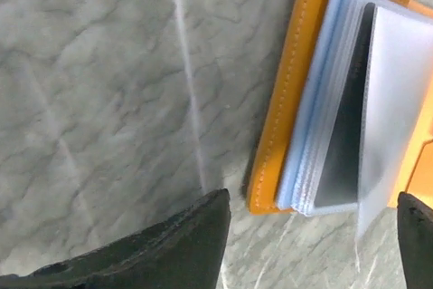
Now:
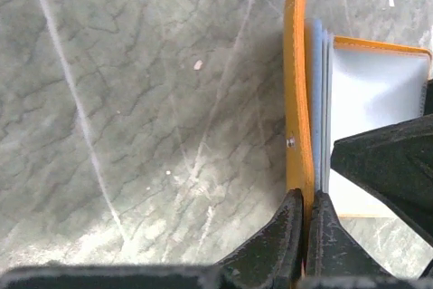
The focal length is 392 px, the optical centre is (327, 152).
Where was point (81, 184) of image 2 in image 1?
[184, 178]
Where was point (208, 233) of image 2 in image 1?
[288, 230]
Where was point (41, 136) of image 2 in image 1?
[154, 128]
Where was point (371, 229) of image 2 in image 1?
hidden
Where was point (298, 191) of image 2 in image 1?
moved
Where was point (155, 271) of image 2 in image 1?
on the gripper
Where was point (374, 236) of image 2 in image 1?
out of view
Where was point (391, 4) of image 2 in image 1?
out of view
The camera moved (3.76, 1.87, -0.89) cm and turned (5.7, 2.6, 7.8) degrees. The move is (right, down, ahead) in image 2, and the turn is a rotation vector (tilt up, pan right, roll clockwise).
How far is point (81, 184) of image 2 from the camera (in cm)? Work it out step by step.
Match in image 1: (184, 178)
Lens distortion: small
Without the rotation = (184, 178) rotated by (-5.7, -2.6, -7.8) degrees = (169, 239)
Parallax in x = 169 - 81 = 88 px
Pixels from centre = 169 - 327 = -158 px
Depth = (focal length · move right - pixels from centre · move ahead) / parallax = (392 · 3.76 - (-158) · (-0.89)) / 88 = (1473.92 - 140.62) / 88 = 1333.3 / 88 = 15.2 cm
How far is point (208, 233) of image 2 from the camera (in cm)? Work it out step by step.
Match in image 1: (288, 230)
Lens distortion: small
Without the rotation = (288, 230) rotated by (-5.7, -2.6, -7.8) degrees = (283, 278)
Parallax in x = 283 - 208 = 75 px
Pixels from centre = 283 - 327 = -44 px
Depth = (focal length · move right - pixels from centre · move ahead) / parallax = (392 · 3.76 - (-44) · (-0.89)) / 75 = (1473.92 - 39.16) / 75 = 1434.76 / 75 = 19.1 cm
